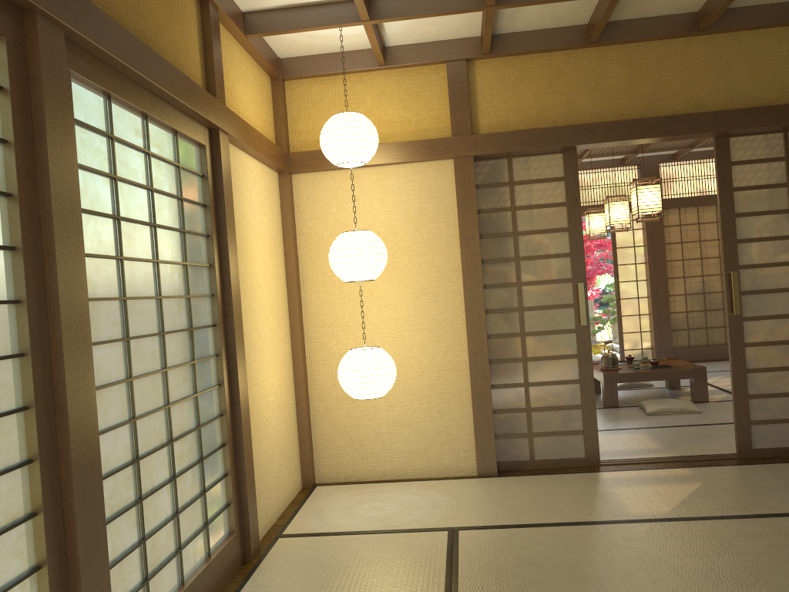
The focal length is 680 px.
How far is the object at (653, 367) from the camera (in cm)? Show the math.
Endpoints: (629, 368), (672, 366)
Real size: about 44.9 cm
Size in the image = sqrt((672 - 629)^2 + (368 - 366)^2) = 43 px
Depth = focal length * real size / size in the image = 680 * 44.9 / 43 = 710.0 cm
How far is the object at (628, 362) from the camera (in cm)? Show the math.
Endpoints: (618, 364), (649, 361)
Real size: about 34.3 cm
Size in the image = sqrt((649 - 618)^2 + (364 - 361)^2) = 31 px
Depth = focal length * real size / size in the image = 680 * 34.3 / 31 = 752.4 cm
